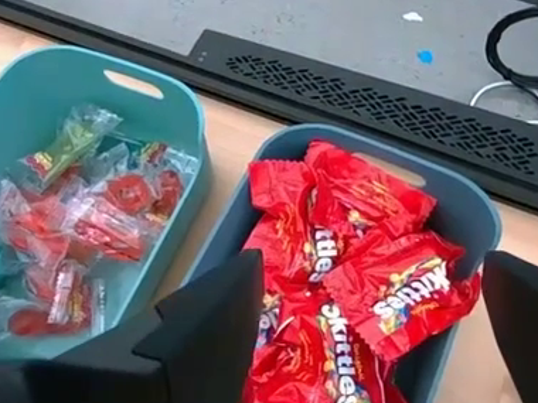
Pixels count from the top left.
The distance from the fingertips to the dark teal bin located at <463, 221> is 7 in.
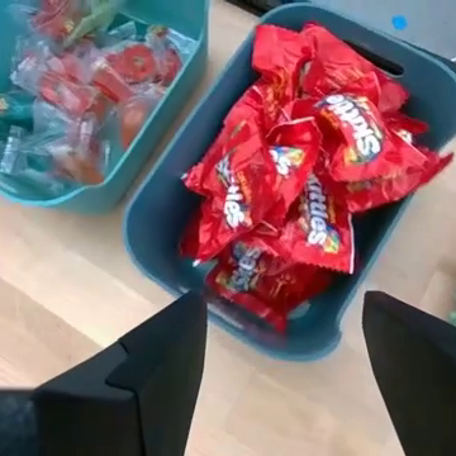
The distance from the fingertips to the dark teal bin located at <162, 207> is 7 in.
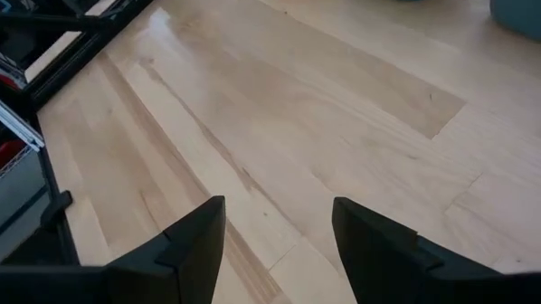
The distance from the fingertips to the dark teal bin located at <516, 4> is 11 in.
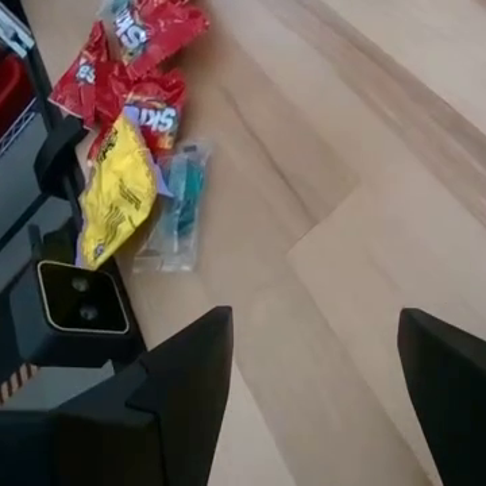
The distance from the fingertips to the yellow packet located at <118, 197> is 6 in.
